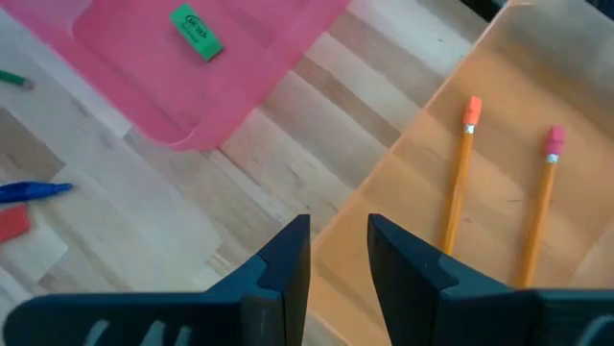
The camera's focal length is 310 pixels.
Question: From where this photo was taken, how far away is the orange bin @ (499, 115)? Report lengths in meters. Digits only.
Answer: 0.254

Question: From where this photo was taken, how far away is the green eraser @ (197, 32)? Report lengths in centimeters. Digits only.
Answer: 25.3

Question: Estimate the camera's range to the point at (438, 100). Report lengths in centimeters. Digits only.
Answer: 25.6

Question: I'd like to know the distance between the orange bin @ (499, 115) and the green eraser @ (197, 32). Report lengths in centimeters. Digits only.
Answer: 25.7

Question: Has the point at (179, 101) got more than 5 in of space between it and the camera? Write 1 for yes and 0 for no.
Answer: 1

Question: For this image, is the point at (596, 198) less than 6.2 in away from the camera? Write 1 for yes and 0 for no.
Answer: 0

